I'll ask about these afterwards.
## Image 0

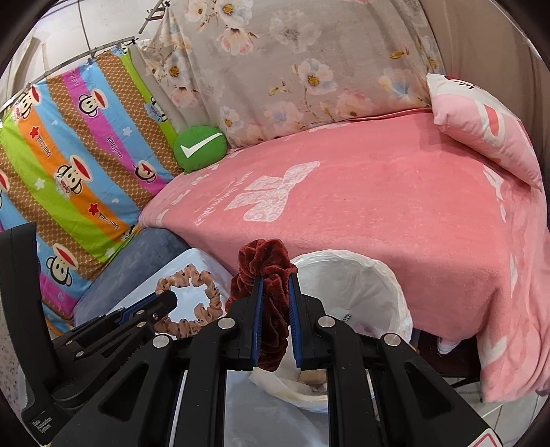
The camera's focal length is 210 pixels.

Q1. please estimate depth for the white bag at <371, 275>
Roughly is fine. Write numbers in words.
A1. thirty-one centimetres

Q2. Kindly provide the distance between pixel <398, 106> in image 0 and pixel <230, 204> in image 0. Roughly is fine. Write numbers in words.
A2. seventy-three centimetres

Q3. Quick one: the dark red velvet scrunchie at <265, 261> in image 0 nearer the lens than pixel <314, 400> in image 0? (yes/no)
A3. yes

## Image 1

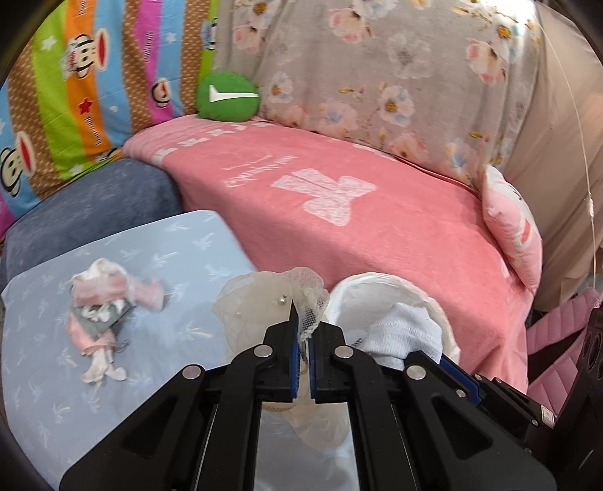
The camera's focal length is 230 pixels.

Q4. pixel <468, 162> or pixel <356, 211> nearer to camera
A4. pixel <356, 211>

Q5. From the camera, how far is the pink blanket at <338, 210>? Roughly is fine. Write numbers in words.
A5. fifty-one centimetres

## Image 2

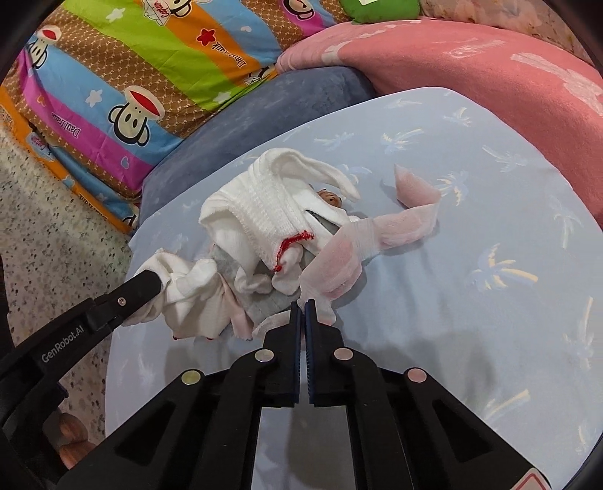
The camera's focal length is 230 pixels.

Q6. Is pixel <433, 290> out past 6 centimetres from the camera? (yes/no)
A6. yes

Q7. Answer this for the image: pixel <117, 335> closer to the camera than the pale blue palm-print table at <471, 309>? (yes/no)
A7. no

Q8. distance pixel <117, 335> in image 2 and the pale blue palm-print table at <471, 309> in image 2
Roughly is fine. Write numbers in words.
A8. forty-six centimetres

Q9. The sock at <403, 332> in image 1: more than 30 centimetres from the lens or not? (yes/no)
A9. no

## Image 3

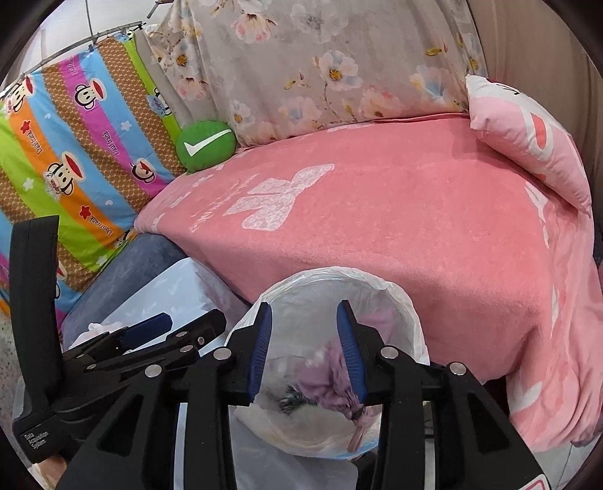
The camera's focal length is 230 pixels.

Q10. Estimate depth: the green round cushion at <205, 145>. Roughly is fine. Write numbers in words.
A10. one hundred nine centimetres

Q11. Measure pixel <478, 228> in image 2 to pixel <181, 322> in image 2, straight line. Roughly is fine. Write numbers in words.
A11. twenty-two centimetres

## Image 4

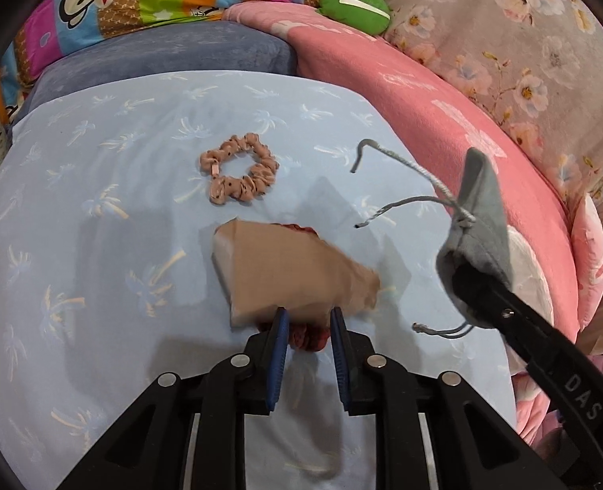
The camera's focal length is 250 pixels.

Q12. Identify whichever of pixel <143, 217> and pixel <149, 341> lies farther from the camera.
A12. pixel <143, 217>

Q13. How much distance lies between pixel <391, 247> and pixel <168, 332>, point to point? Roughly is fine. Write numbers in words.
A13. twenty centimetres

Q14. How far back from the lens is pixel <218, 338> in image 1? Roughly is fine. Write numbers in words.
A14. twenty-nine centimetres

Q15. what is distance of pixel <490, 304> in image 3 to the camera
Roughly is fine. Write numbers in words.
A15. twenty-one centimetres

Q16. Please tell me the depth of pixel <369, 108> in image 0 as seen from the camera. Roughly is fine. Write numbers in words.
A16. seventy centimetres

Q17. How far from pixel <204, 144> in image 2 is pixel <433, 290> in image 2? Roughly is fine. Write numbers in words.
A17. sixty-one centimetres

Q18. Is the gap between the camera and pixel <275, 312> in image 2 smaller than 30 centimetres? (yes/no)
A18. yes

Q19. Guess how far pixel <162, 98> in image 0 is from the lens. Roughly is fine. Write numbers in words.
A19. one hundred centimetres

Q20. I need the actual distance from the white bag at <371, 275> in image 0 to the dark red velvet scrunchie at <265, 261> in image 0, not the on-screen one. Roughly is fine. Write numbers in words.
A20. twenty-five centimetres

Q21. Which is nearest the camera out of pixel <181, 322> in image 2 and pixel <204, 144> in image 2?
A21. pixel <181, 322> in image 2

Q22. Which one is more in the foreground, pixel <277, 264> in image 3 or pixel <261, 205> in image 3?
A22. pixel <277, 264> in image 3

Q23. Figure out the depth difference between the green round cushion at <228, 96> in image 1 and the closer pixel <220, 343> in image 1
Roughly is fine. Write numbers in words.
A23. sixty-seven centimetres

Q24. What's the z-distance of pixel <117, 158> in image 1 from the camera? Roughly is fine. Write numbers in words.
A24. seventy-one centimetres

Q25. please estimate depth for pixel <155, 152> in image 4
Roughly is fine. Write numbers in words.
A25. twenty centimetres

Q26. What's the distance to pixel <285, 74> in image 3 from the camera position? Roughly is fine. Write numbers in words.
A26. seventy-three centimetres

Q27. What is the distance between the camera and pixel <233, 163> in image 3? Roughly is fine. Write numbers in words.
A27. ninety-five centimetres

